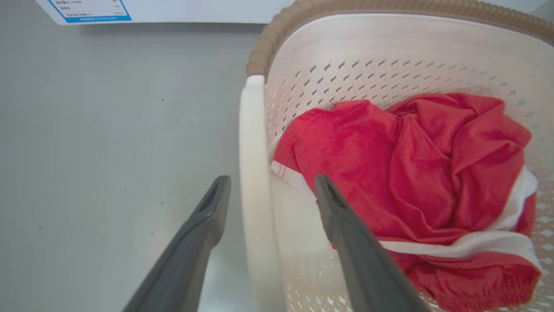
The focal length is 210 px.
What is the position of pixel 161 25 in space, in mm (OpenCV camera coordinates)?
(-147, -180, 265)

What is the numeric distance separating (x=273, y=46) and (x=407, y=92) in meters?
0.176

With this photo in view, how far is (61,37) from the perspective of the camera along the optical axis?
9.53 inches

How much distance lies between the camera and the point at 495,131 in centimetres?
18.5

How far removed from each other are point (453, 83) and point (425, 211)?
0.424ft

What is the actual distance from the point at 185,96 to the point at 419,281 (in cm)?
30.9

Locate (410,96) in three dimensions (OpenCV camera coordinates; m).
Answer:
(0.145, -0.075, 0.226)

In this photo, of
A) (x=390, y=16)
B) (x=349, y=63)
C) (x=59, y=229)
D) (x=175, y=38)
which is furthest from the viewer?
(x=175, y=38)

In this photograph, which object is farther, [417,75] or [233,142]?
[233,142]

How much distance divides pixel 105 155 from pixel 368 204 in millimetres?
283

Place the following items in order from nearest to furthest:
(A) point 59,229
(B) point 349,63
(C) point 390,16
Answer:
(C) point 390,16 < (B) point 349,63 < (A) point 59,229

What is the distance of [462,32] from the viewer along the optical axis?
0.152 meters

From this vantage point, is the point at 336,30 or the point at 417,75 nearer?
the point at 336,30

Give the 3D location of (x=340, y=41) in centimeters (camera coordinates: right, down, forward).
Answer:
(4.7, -9.0, 15.1)

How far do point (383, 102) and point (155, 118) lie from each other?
10.22 inches

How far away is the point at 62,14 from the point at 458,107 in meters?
0.436

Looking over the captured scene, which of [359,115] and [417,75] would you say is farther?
[359,115]

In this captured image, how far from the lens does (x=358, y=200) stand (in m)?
0.217

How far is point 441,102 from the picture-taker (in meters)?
0.214

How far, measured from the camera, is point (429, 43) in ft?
0.533

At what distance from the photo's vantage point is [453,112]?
0.201 m

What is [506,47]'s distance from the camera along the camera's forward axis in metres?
0.160

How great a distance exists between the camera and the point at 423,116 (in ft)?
0.686
